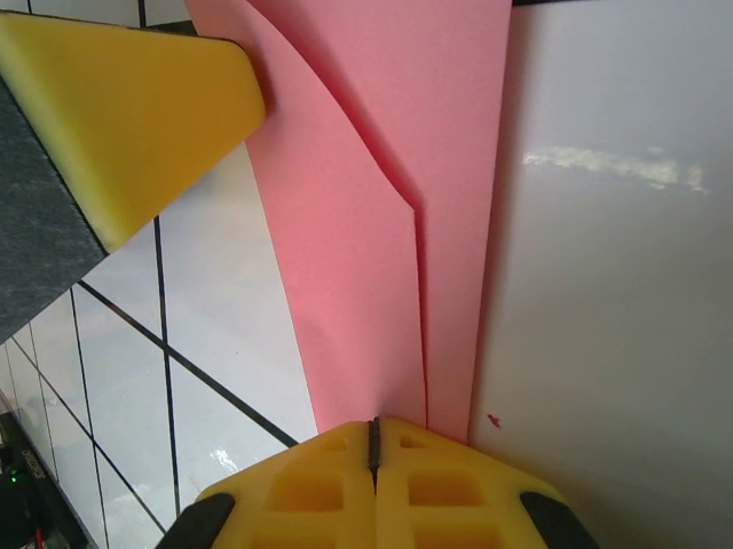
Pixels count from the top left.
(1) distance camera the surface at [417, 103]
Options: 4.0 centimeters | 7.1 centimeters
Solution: 7.1 centimeters
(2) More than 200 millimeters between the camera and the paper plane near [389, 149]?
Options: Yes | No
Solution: No
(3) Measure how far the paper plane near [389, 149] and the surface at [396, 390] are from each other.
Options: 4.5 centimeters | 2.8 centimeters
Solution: 4.5 centimeters
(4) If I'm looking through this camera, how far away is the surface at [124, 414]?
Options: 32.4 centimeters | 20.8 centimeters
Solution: 20.8 centimeters
